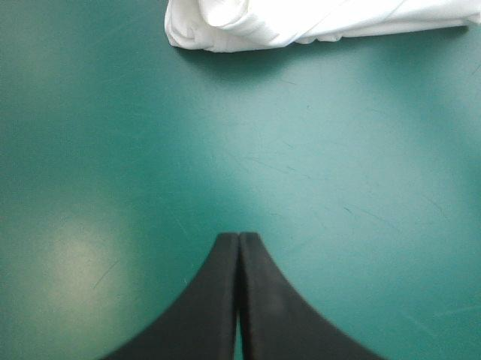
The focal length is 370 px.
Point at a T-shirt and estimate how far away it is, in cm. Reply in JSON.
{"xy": [301, 22], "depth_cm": 31.1}
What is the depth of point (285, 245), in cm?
31.7
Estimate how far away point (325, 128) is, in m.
0.327
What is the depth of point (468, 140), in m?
0.327
